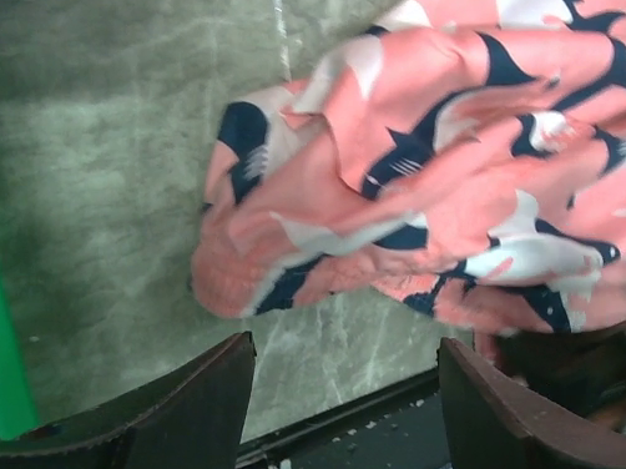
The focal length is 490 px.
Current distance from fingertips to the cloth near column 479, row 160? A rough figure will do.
around 4 in
